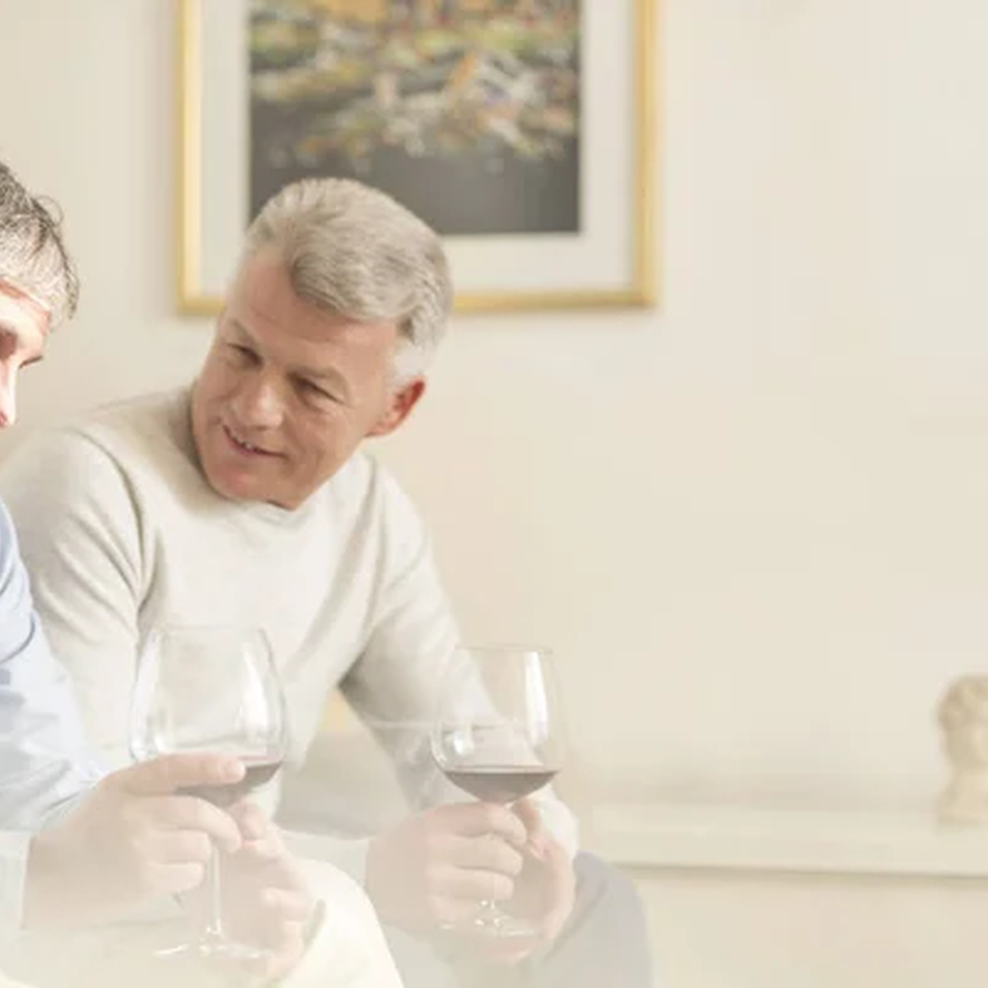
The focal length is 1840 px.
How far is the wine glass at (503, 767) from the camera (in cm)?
128.6
